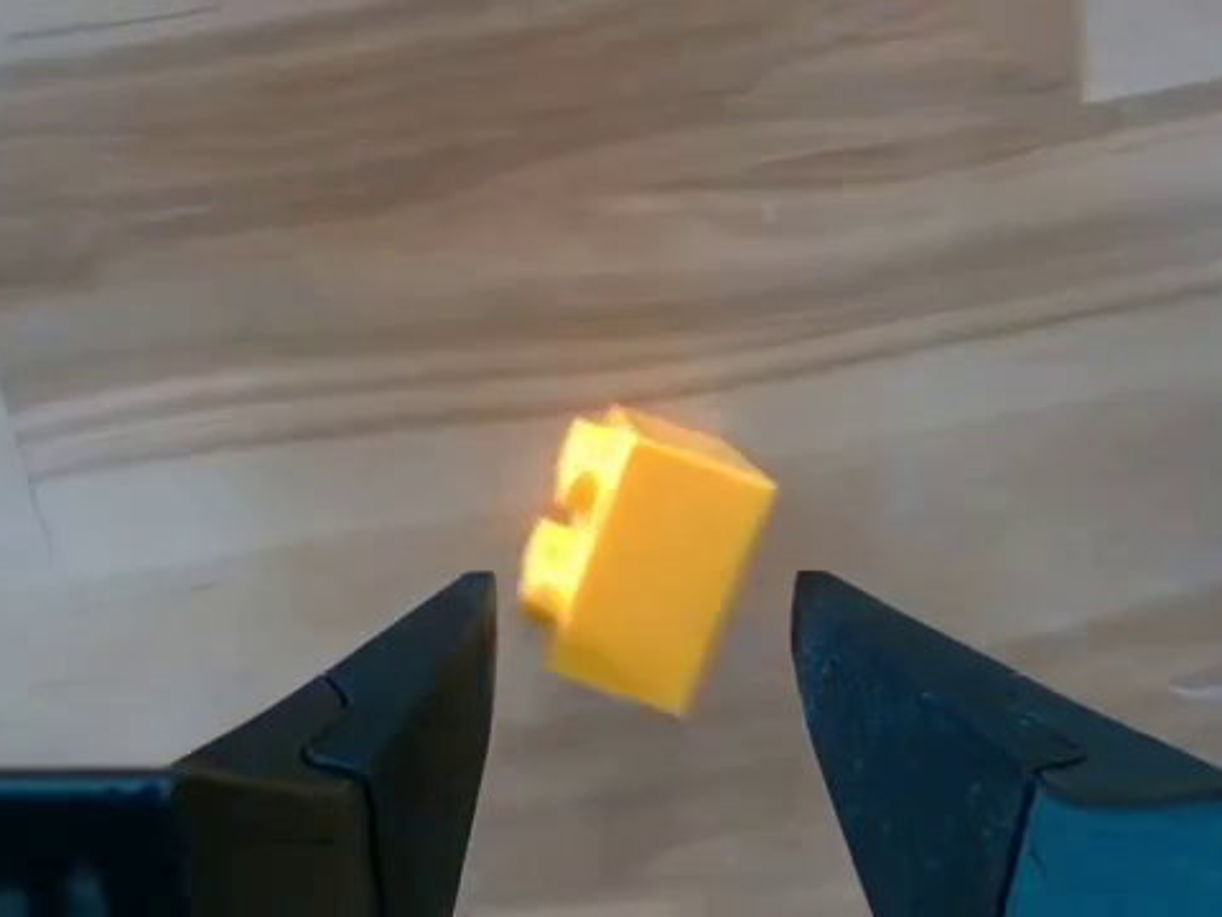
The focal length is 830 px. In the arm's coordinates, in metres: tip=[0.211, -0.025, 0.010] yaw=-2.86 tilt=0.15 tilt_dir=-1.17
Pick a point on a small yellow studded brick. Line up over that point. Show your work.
Small yellow studded brick: pixel (653, 587)
Where the gripper would land: (654, 600)
Error right in the picture ≈ -0.001 m
Error up in the picture ≈ 0.004 m
Picture right, in the arm's axes = (cos(yaw), sin(yaw)) = (cos(-2.86), sin(-2.86)) = (-0.961, -0.278)
Picture up, in the arm's axes = (-sin(yaw), cos(yaw)) = (0.278, -0.961)
Move = error right × picture right + error up × picture up = -0.001 × (-0.961, -0.278) + 0.004 × (0.278, -0.961) = (0.002, -0.004) m
Goal = tip + move = (0.211, -0.025) + (0.002, -0.004) = (0.213, -0.029) m
Length of the move = √(0.002² + (-0.004)²) = 0.004 m
Lined up before the move (within 0.02 m)? 0.004 < 0.02, so yes
